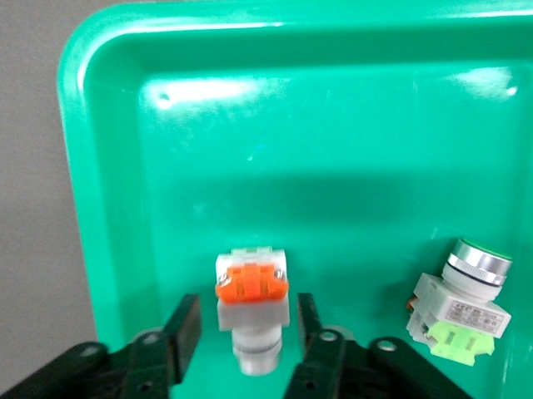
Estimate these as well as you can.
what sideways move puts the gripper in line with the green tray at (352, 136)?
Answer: Around 56 mm right.
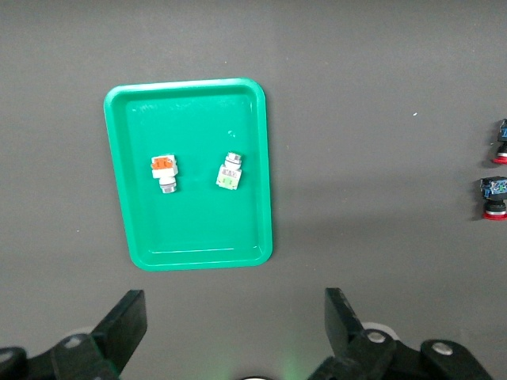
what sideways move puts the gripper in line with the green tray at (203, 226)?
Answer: Around 90 mm left.
